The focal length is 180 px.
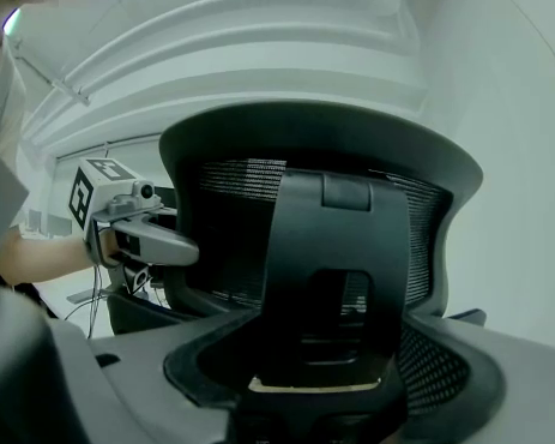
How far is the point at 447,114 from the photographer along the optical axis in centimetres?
61.3

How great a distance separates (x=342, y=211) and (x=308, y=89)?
1.168 m

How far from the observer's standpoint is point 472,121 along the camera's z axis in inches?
17.65

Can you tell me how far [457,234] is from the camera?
1.855ft

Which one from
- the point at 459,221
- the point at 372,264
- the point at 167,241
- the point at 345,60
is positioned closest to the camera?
the point at 372,264

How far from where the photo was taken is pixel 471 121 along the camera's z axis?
1.494 ft

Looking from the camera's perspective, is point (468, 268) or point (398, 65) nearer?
point (468, 268)

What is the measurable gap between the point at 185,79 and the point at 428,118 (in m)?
1.553

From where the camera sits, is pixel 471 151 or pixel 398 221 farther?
pixel 471 151

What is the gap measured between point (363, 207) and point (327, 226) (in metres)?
0.022

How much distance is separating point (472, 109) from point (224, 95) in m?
1.359

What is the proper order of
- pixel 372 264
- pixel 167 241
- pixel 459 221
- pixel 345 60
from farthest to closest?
pixel 345 60 > pixel 459 221 > pixel 167 241 > pixel 372 264

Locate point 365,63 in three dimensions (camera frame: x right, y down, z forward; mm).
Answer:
(451, -941, 772)

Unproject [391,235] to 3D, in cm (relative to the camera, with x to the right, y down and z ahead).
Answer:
(6.0, 0.7, 8.3)

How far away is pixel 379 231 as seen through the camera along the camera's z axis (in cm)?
8.5

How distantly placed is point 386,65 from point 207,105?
3.708 ft

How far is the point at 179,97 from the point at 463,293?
1927mm

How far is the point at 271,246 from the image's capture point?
9.2 cm

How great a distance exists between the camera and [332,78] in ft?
2.869

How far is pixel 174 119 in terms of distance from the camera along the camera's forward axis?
1146 mm

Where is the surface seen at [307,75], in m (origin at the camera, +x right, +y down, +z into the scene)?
(0.132, -0.862, 0.889)

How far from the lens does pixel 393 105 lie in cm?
88.2

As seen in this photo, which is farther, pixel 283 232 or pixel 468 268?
pixel 468 268
